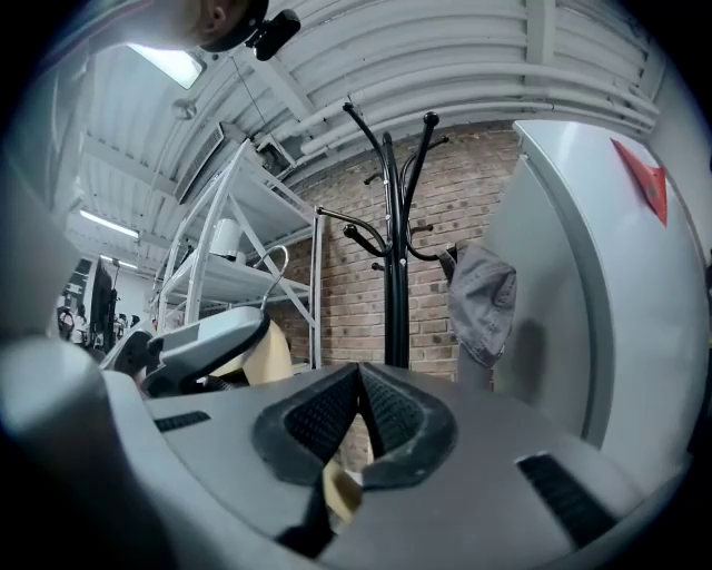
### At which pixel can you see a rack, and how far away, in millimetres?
389,257, 333 mm

